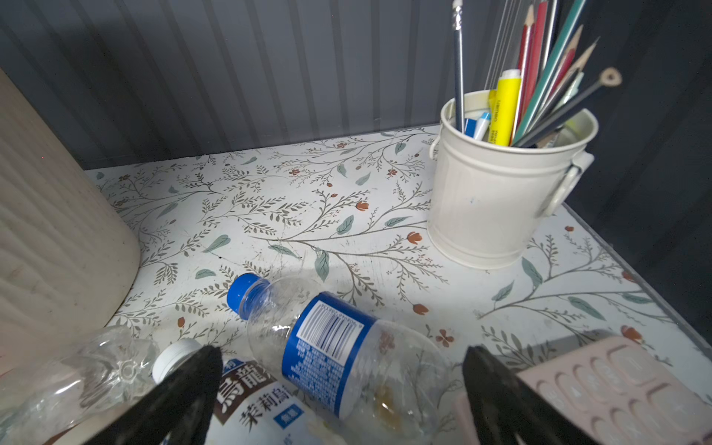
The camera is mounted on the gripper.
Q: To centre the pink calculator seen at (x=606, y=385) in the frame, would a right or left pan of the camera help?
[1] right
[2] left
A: [1]
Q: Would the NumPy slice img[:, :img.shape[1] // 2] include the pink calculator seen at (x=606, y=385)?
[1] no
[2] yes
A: [1]
